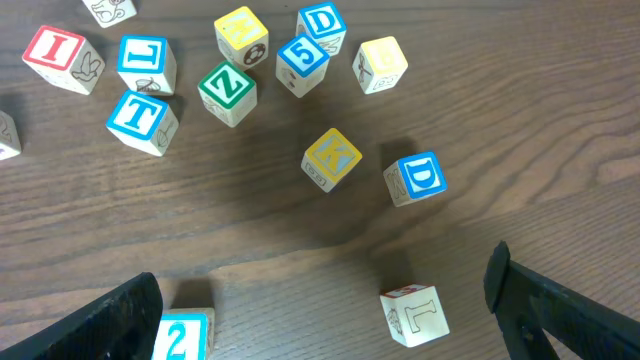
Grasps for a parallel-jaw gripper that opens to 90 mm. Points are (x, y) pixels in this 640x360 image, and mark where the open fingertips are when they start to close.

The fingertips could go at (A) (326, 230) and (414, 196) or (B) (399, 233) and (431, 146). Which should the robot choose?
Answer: B

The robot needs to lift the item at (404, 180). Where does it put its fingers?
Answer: [[370, 212], [440, 152]]

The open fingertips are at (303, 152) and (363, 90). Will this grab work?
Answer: No

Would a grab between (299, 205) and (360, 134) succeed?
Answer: Yes

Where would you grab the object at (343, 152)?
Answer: [[303, 141], [352, 189]]

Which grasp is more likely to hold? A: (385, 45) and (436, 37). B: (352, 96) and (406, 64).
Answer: B

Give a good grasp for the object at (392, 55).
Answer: [[359, 41], [393, 104]]

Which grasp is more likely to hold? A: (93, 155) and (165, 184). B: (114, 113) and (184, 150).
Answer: B

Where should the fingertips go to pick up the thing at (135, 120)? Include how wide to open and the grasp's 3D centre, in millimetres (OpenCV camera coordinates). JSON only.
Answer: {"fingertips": [[102, 118], [197, 138]], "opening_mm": 68, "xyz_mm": [-120, -36, 234]}

